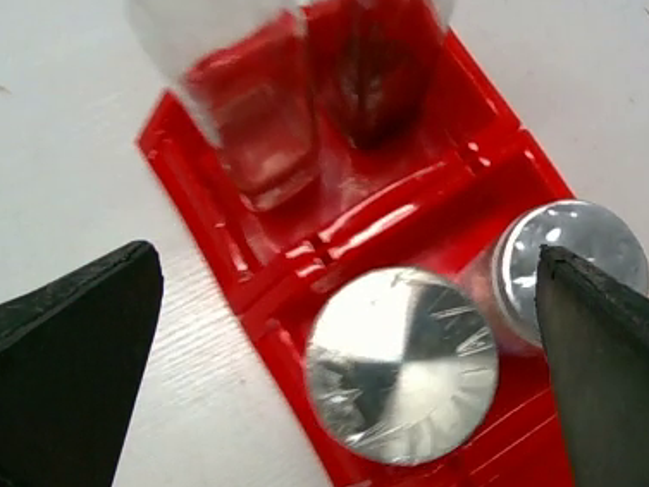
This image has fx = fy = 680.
How far is point column 427, row 217 from me, looking through this camera?
(A) 17.4 centimeters
(B) 34.4 centimeters

B

How far is point column 31, row 422 from me, looking through this camera?
(A) 19.3 centimeters
(B) 10.0 centimeters
(C) 2.6 centimeters
(D) 5.1 centimeters

B

How far is point column 543, row 86 from me, looking through this camera?
(A) 161.9 centimeters
(B) 83.0 centimeters
(C) 42.5 centimeters

C

How far is point column 111, row 296 from me, looking through this camera?
(A) 5.8 centimeters
(B) 27.1 centimeters
(C) 12.6 centimeters
(D) 2.7 centimeters

C

How far is point column 207, row 465 from me, looking through this camera?
(A) 365.3 centimeters
(B) 173.3 centimeters
(C) 82.2 centimeters
(D) 39.0 centimeters

D

How far is point column 259, row 374 from me, looking through this camera?
(A) 39.8 centimeters
(B) 24.1 centimeters

A

I'd like the distance from the camera to point column 519, row 312.
(A) 35.4 centimeters
(B) 12.8 centimeters
(C) 18.0 centimeters
(D) 25.2 centimeters

D

How far is point column 111, row 296 from point column 207, row 465?
(A) 13.5 centimeters
(B) 28.8 centimeters
(C) 2.9 centimeters
(D) 6.3 centimeters

B

